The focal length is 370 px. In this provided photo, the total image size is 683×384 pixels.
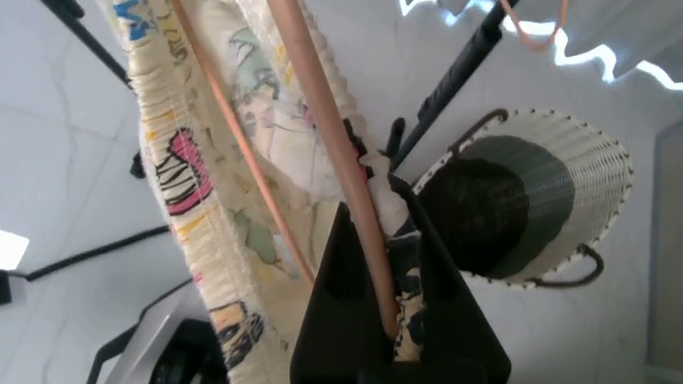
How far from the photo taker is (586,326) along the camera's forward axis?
1125mm

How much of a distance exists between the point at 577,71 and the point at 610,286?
73.7 centimetres

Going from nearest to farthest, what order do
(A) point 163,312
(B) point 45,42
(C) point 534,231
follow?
1. (A) point 163,312
2. (C) point 534,231
3. (B) point 45,42

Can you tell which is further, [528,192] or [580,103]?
[580,103]

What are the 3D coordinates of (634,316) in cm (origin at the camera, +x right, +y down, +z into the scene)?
(92.8, 39.4, 114.2)

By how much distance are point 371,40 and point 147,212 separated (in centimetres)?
88.7

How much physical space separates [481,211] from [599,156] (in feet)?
1.229

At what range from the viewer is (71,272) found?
1018 mm

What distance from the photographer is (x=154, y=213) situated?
3.542ft

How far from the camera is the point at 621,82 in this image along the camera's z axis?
1.282 metres

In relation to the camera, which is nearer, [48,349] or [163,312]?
[163,312]

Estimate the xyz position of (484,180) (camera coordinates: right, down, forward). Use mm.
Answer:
(423, -35, 1092)

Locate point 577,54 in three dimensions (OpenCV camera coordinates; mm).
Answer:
(832, -487, 1283)

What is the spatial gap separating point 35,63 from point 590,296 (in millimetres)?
1865

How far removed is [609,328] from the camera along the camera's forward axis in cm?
112.9

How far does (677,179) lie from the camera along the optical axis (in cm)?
118.1

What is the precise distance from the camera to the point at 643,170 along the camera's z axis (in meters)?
1.236

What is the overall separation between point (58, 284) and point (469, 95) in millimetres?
1358

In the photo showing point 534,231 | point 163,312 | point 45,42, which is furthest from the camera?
point 45,42

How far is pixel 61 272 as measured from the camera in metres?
1.015

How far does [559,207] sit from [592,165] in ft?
0.432

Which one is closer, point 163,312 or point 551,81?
point 163,312

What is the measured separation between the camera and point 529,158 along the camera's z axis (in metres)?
0.945
